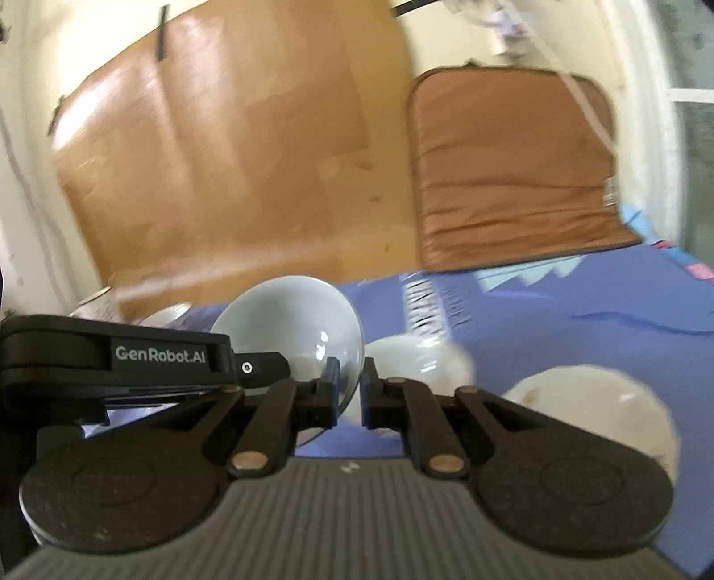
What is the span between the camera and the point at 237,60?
0.427 meters

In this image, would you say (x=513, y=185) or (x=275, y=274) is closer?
(x=513, y=185)

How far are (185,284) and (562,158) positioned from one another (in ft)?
2.349

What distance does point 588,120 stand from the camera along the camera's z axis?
389 millimetres

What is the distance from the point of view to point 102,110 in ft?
1.517

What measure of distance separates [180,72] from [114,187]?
27.0 centimetres

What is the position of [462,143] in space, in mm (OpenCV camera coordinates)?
(172, -213, 442)

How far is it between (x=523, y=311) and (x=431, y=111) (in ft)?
1.047

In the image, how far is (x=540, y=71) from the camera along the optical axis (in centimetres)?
37.2

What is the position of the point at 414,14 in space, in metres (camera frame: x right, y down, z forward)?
(0.104, -0.422, 0.379)

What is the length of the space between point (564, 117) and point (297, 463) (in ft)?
1.896

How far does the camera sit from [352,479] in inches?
2.04

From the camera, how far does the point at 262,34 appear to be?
0.405 metres

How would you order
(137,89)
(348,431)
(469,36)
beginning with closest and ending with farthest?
(348,431)
(469,36)
(137,89)

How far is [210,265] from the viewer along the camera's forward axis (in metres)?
0.585

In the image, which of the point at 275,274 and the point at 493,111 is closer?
the point at 493,111

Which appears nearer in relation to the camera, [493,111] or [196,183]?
[493,111]

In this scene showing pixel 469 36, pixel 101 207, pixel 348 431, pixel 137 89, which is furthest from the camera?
pixel 101 207

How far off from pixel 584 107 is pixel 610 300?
1.166 ft

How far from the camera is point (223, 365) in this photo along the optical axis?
0.387 feet

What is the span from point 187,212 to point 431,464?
60.9cm

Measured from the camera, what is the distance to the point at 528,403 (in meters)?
0.164

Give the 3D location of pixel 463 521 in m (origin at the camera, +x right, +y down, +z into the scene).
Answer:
(0.018, 0.037, 0.040)
